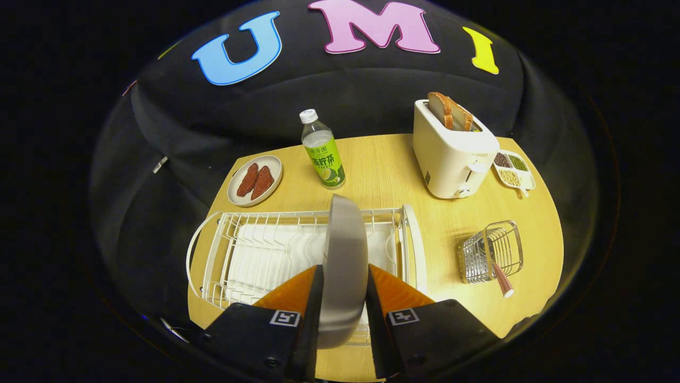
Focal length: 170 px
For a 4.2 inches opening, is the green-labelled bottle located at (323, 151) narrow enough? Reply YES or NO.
YES

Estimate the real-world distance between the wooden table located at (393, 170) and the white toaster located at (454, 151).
Close to 7.8 inches.

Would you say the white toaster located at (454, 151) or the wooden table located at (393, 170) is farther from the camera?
The wooden table, it's more distant.

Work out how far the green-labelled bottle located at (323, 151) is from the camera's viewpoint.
11.9 inches from the camera.

